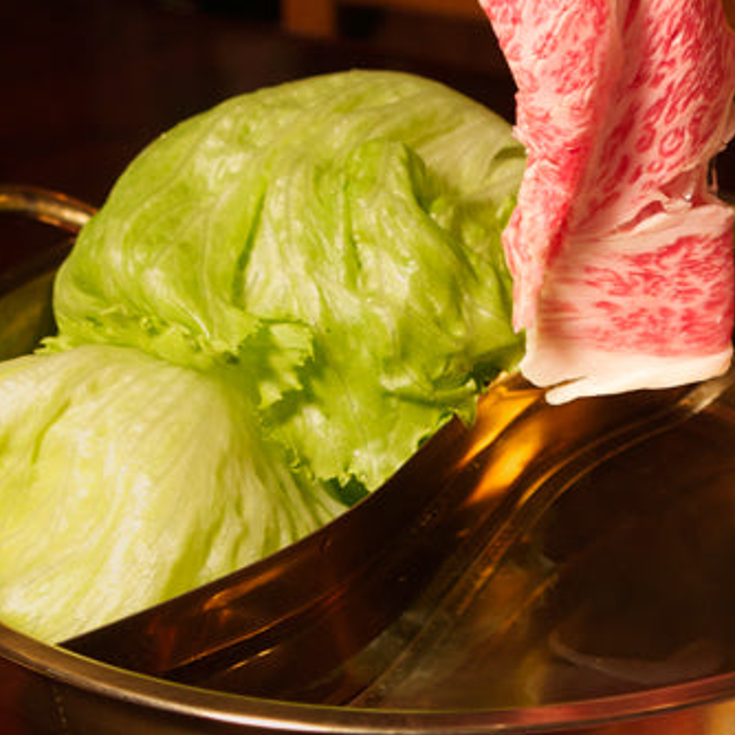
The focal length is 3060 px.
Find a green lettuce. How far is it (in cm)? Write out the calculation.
Position in the image: (315, 262)
Opposite edges: (69, 258), (505, 267)
Apparent span = √((505 - 69)² + (267 - 258)²) = 436 px
True span ≈ 11.5 cm
Distance from the camera = focal length · true span / apparent span = 3060 · 11.5 / 436 = 80.7 cm
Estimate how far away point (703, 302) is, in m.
0.82
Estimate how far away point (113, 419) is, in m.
0.76
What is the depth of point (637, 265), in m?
0.82
